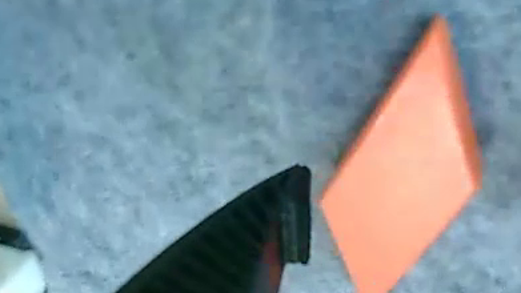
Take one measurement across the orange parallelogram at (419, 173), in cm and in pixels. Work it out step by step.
Actual size ≈ 2.5 cm
Edges: (359, 134), (466, 203)
Size in pixels = sqrt((466 - 359)^2 + (203 - 134)^2) = 127 px
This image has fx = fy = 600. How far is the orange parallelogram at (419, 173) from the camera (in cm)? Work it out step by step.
Depth = focal length * actual size / size in pixels = 600 * 2.5 / 127 = 11.8 cm
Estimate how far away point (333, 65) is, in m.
0.125
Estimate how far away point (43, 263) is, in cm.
18.4
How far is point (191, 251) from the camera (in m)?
0.096
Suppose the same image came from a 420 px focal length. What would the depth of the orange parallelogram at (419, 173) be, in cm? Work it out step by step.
Depth = focal length * actual size / size in pixels = 420 * 2.5 / 127 = 8.3 cm
